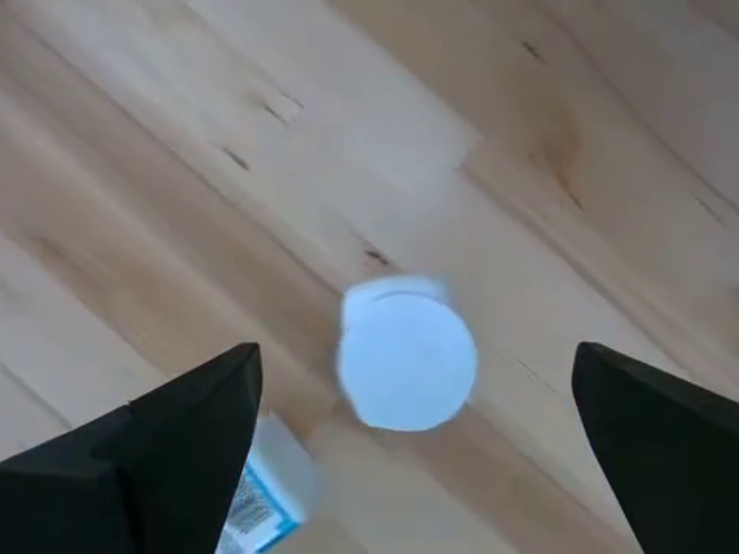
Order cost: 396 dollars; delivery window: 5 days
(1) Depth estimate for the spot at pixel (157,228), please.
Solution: It's 8.8 inches away.
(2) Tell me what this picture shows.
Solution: A gripper's two black fingers are above a pale wooden surface that holds a white round-topped object and a white container with a blue-edged label.
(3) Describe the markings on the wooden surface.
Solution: The pale wood has diagonal grain with a few small dark knots and streaks.
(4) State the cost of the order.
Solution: The order costs 396 dollars.
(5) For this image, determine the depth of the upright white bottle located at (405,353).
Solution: Maybe 5.6 inches.
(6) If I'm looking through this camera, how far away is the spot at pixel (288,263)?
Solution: 8.8 inches.
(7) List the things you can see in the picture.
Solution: Round white-topped object, white container with label, wooden surface, black gripper fingers
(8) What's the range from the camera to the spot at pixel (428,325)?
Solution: The depth is 5.6 inches.
